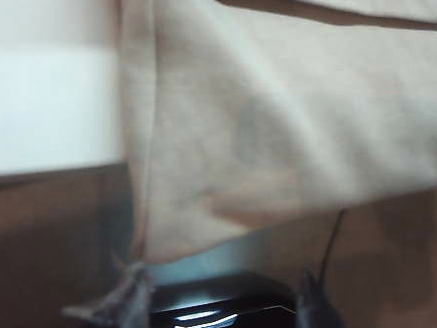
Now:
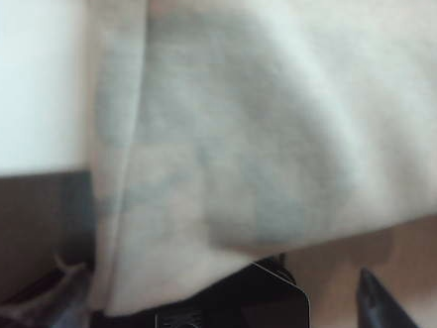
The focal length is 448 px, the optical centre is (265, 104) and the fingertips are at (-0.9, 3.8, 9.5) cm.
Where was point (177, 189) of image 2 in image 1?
[185, 168]
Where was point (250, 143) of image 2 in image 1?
[232, 135]
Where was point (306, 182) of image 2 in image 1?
[278, 163]
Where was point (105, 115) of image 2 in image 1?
[133, 120]
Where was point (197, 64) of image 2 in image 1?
[191, 84]
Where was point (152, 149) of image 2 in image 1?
[165, 141]
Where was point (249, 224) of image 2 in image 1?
[238, 195]
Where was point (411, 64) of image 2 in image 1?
[356, 77]
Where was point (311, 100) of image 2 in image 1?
[274, 103]
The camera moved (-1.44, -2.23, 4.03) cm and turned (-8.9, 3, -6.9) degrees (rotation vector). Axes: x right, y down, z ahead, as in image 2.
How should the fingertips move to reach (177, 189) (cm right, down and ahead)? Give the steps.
Match in image 1: (185, 168)
Lens distortion: small
With the camera's turn undone = (185, 168) rotated by (8.9, -3, 6.9) degrees = (158, 87)
Disparity in y = 87 - 189 = -102 px
Pixels from centre = 87 - 104 = -17 px
Depth = (focal length · move down - pixels from centre · move ahead) / disparity = (448 · (-2.23) - (-17) · 4.03) / (-102) = (-999.04 - (-68.51)) / (-102) = -930.53 / (-102) = 9.1 cm
Right of the camera = (x - centre x) · depth / focal length = (177 - 265) · 9.1 / 448 = -1.8 cm
Down from the camera = (y - centre y) · depth / focal length = (189 - 104) · 9.1 / 448 = 1.7 cm
Offset = (right, down, depth) - fingertips = (-1.8, 1.7, 9.1) - (-0.9, 3.8, 9.5) = (-0.9, -2.1, -0.4) cm
Would the fingertips close on that exact spot? no
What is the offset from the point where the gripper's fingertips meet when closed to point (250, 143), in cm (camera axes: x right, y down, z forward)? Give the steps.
Match in image 1: (232, 135)
Lens distortion: small
With the camera's turn undone = (232, 135) rotated by (8.9, -3, 6.9) degrees = (209, 60)
Disparity in y = 60 - 143 = -83 px
Pixels from centre = 60 - 104 = -44 px
Depth = (focal length · move down - pixels from centre · move ahead) / disparity = (448 · (-2.23) - (-44) · 4.03) / (-83) = (-999.04 - (-177.32)) / (-83) = -821.72 / (-83) = 9.9 cm
Right of the camera = (x - centre x) · depth / focal length = (250 - 265) · 9.9 / 448 = -0.3 cm
Down from the camera = (y - centre y) · depth / focal length = (143 - 104) · 9.9 / 448 = 0.9 cm
Offset = (right, down, depth) - fingertips = (-0.3, 0.9, 9.9) - (-0.9, 3.8, 9.5) = (0.6, -2.9, 0.4) cm
Would the fingertips close on that exact spot? no
